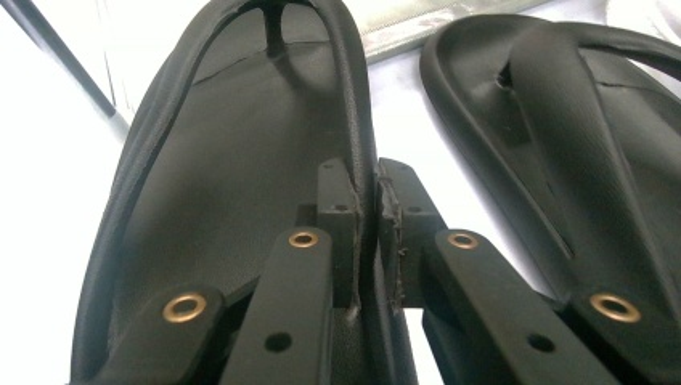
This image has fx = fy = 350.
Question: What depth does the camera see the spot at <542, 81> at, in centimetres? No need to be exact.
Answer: 14 centimetres.

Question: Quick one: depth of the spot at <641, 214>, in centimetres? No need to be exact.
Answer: 11 centimetres.

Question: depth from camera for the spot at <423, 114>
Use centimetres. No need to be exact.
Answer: 21 centimetres.

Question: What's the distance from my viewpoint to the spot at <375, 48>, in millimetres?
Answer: 227 millimetres.

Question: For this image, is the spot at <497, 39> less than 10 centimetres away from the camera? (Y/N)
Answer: N.

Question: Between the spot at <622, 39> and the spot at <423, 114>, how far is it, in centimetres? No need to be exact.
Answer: 9 centimetres.

